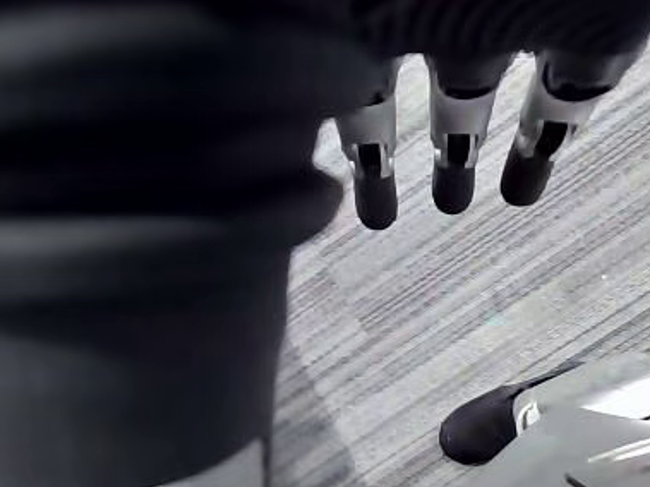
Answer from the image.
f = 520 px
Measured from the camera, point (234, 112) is 2.0 inches away.
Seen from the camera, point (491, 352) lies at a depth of 22.5 inches.
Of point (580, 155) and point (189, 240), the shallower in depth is point (189, 240).
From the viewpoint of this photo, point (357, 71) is 2.4 inches away.
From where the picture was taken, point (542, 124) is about 5.4 inches away.
